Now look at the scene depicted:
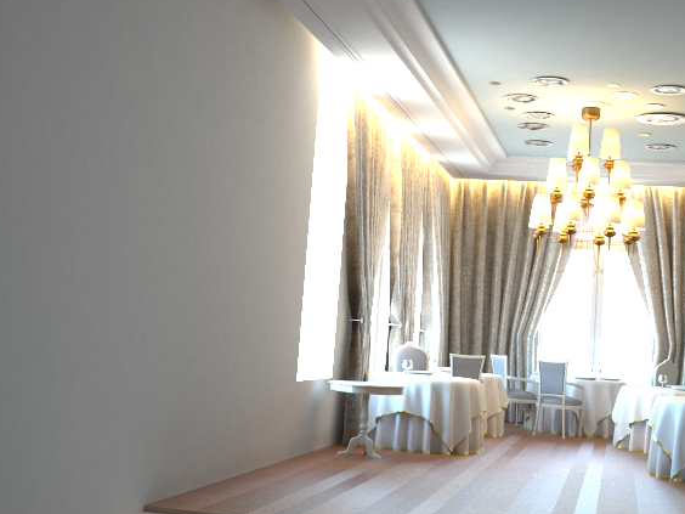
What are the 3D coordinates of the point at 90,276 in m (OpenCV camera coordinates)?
(-1.54, 0.12, 6.66)

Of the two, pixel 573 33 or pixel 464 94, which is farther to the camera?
pixel 464 94

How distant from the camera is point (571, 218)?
12.6 m

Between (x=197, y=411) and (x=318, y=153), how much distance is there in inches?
190

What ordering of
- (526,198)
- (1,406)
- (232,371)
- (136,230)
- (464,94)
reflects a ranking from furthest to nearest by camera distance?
(526,198), (464,94), (232,371), (136,230), (1,406)

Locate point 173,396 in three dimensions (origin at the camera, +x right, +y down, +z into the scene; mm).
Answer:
(-1240, 1020, 8005)

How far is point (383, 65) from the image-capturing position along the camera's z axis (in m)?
11.1

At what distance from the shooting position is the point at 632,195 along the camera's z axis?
58.7ft

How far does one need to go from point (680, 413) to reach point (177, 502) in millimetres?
5891

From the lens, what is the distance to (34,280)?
604 centimetres

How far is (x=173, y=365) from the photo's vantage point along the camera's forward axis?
7.97 m

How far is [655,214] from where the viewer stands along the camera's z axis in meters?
17.7

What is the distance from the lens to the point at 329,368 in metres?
12.3

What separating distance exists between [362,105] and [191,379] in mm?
5282

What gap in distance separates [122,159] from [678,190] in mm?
12855

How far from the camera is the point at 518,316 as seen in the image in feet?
59.4

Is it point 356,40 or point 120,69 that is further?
point 356,40

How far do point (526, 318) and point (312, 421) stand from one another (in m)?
7.25

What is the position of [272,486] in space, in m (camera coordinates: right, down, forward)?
(-0.57, 1.87, 8.94)

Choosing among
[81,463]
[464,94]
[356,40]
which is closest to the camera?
[81,463]

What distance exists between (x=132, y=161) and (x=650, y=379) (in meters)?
12.4

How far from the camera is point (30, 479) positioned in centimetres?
616
